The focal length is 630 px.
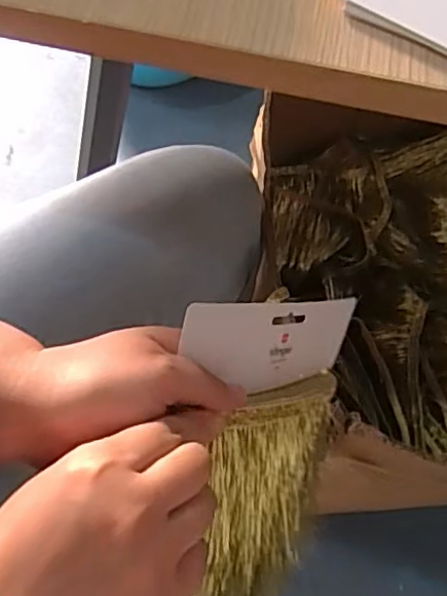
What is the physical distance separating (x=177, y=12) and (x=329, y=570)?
77.9cm

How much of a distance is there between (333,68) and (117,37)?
0.114 metres

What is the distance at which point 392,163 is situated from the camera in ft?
2.552

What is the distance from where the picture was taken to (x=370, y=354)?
69.3 centimetres

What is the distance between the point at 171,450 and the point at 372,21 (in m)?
0.239

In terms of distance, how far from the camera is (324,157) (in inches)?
30.45

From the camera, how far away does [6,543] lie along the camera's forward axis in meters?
0.267

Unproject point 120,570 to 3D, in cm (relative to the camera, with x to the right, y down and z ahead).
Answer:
(-3.8, 10.3, 25.6)

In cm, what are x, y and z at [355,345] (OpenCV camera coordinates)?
(14.8, 4.9, 70.0)

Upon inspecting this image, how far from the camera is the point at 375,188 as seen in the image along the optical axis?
2.485ft

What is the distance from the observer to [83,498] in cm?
25.7

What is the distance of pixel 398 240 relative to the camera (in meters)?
0.730

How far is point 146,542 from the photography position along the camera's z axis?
0.261m

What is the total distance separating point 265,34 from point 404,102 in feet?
0.265

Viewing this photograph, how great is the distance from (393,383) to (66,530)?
1.589 feet

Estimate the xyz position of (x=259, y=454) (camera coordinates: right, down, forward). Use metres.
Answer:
(0.022, 0.086, 0.364)

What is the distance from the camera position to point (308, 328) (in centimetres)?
40.0
